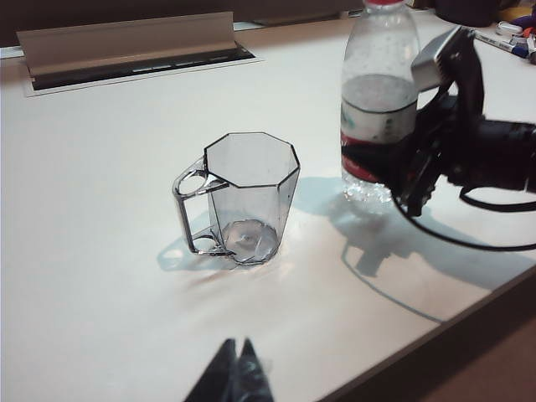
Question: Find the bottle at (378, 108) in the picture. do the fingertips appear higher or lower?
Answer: Lower

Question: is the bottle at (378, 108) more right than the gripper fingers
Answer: Yes

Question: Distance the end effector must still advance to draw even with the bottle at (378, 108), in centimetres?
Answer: 25.8 centimetres

